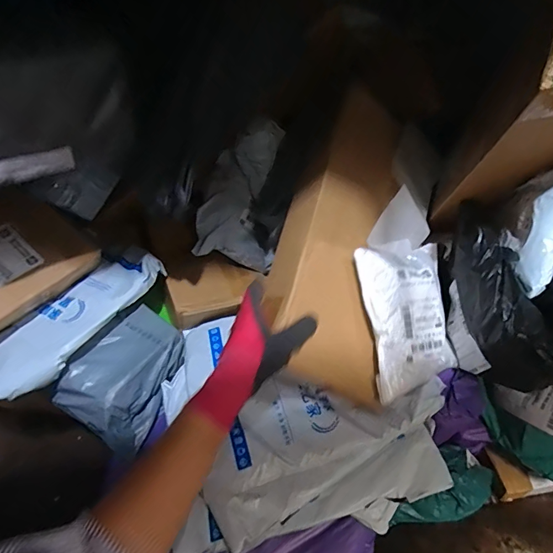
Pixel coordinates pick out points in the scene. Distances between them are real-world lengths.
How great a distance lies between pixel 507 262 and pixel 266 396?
14.64 inches

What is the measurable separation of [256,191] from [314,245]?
0.746 ft

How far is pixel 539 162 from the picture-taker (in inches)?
19.69

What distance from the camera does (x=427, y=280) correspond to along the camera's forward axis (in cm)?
55.7

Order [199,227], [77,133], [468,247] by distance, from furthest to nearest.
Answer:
[199,227]
[468,247]
[77,133]

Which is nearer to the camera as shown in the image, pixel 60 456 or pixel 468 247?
pixel 468 247

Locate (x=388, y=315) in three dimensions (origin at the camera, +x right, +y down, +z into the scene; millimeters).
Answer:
(147, 51, 528)

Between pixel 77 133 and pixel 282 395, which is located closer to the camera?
pixel 77 133

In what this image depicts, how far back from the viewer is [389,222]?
583 millimetres

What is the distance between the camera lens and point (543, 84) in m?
0.347

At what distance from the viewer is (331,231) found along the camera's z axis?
0.532m

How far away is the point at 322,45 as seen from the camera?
687 millimetres

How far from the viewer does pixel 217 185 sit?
0.718m

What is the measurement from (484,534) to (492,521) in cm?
4.4

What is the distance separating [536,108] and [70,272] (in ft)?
2.009

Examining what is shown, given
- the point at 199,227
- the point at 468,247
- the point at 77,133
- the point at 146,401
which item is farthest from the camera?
the point at 199,227

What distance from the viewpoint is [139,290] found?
25.50 inches

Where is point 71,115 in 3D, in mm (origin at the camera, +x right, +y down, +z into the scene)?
(-211, -166, 471)

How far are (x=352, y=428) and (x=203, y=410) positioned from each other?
0.738ft

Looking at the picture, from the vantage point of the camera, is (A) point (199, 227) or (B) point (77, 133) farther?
(A) point (199, 227)

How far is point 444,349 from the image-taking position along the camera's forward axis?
0.546 metres

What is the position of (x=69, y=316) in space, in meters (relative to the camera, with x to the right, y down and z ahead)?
(-0.289, 0.059, 0.618)

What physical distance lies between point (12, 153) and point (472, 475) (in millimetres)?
702
